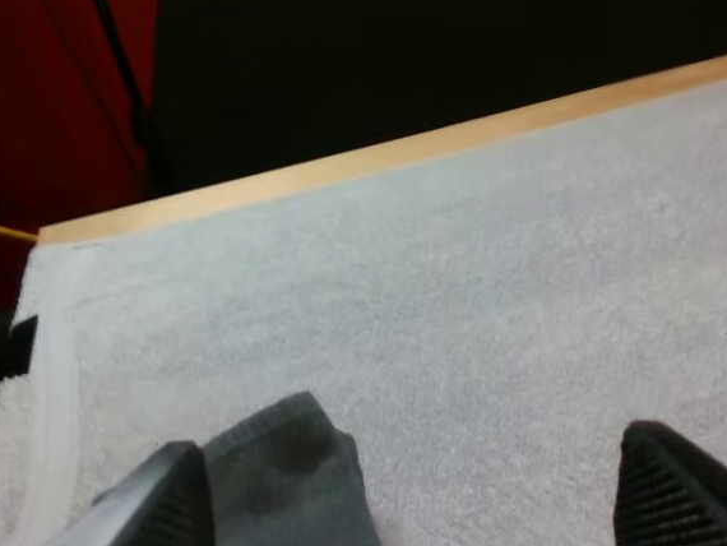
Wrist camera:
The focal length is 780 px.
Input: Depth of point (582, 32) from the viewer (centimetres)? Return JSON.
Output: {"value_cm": 110.5}
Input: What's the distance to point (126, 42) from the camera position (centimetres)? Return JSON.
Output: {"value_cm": 118.6}
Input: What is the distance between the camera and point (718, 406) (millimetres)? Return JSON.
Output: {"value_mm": 456}
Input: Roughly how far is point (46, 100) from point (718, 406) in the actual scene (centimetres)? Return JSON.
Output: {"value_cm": 102.4}
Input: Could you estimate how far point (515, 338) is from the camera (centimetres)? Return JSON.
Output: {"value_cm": 53.1}
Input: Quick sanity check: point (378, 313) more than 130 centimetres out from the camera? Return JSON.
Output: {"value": false}
